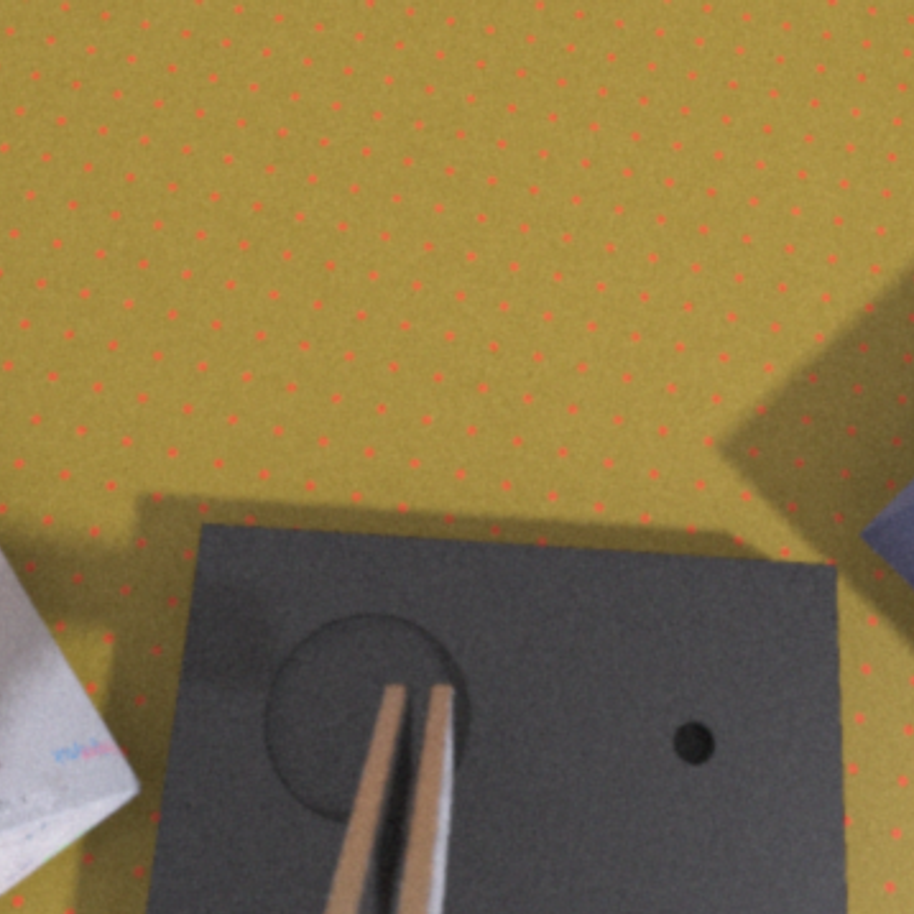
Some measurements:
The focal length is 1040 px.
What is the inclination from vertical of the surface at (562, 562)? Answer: about 89°
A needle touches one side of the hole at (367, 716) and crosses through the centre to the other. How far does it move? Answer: about 3.7 cm
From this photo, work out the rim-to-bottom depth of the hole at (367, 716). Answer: about 0.4 cm
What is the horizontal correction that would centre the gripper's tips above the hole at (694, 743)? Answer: about 4.8 cm
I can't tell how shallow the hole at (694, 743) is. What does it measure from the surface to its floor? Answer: about 1.1 cm
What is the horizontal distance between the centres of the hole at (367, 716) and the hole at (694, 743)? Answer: about 5.9 cm
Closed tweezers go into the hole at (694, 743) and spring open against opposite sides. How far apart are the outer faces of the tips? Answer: about 0.8 cm
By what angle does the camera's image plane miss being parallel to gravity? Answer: about 74°
